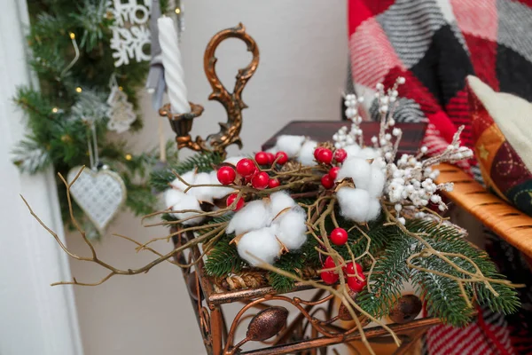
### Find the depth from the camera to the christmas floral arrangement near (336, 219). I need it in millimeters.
661

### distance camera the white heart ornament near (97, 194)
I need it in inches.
36.6

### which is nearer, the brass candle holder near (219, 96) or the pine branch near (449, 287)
pine branch

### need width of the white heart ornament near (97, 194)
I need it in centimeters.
8.6

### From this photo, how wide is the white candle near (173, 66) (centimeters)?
2.1

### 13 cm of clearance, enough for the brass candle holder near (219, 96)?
yes

